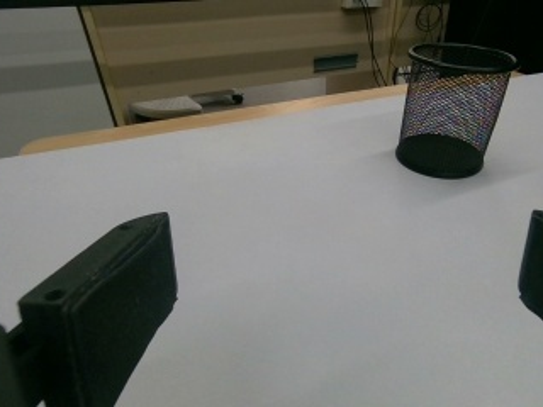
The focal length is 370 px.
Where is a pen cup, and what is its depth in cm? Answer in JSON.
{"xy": [459, 78], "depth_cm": 28.4}
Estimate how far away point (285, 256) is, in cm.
24.8
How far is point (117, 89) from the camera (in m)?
1.305
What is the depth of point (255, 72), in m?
1.473
